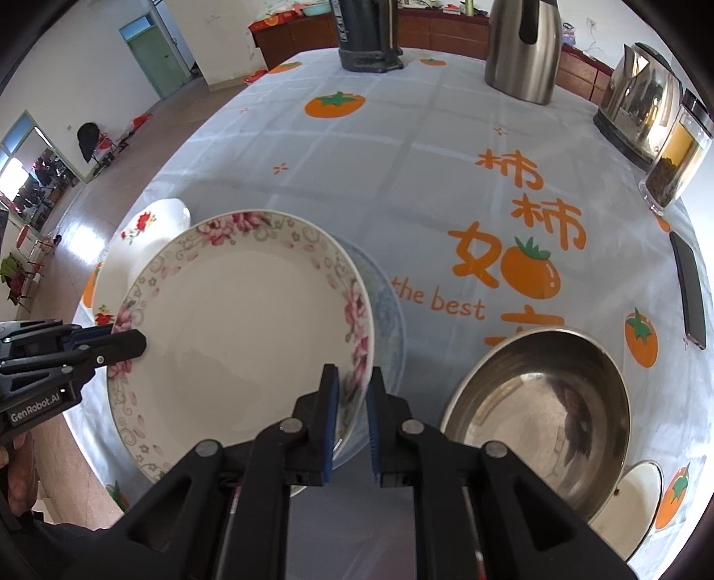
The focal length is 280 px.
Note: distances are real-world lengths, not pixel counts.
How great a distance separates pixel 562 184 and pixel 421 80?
0.292 meters

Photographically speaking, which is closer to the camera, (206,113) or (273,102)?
(273,102)

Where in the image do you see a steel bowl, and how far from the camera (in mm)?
(540, 410), 122 mm

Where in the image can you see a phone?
(691,294)

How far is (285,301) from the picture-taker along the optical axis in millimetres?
157

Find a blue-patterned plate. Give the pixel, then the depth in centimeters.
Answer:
(390,325), 16.0 centimeters

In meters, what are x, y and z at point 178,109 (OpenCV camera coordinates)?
(-2.589, -2.959, 2.718)

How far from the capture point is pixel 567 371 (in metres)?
0.115

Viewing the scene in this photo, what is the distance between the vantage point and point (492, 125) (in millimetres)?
261

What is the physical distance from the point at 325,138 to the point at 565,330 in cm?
31.2

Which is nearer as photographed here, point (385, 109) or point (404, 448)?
point (404, 448)

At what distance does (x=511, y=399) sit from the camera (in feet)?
0.414

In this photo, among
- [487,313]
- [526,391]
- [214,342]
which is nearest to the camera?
[526,391]

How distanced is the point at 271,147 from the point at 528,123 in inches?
14.13

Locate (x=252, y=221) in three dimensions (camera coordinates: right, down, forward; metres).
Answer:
(-0.063, -0.055, 0.164)

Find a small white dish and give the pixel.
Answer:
[641,499]

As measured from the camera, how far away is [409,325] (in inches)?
7.37

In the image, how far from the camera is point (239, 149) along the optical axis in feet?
1.031

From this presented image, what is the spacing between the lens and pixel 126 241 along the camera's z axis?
0.261 metres

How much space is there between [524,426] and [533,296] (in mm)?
102

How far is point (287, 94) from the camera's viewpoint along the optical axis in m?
0.368
